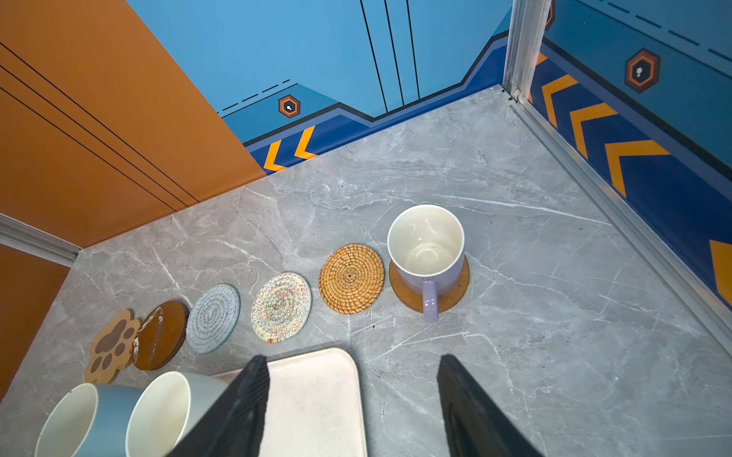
how far in front of the tool tip is the lavender mug near (425, 245), along the approach
approx. 24.8 cm

Give the lateral move that would center the gripper on the lavender mug near (425, 245).
right by 10.1 cm

